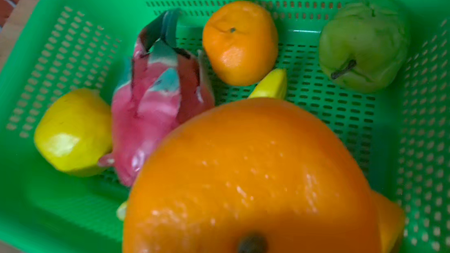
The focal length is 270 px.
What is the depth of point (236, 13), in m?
0.251
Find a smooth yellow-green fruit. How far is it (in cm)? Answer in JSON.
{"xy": [73, 136], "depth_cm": 23.8}
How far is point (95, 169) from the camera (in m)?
0.254
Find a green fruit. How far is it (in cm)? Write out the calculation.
Position in the image: (364, 39)
Opposite edges: (328, 22), (403, 62)
Size in the image = √((403 - 328)² + (62 - 22)²) = 85 px
Physical size ≈ 6.1 cm
Distance = focal length × physical size / size in the image = 270 × 6.1 / 85 = 19.4 cm
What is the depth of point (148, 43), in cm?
25.7
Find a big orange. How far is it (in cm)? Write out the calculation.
Position in the image: (252, 243)
Opposite edges: (125, 229), (379, 229)
Size in the image = 379 - 125 = 254 px
Physical size ≈ 6.2 cm
Distance = focal length × physical size / size in the image = 270 × 6.2 / 254 = 6.6 cm
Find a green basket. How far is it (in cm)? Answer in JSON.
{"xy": [424, 134], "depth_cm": 17.9}
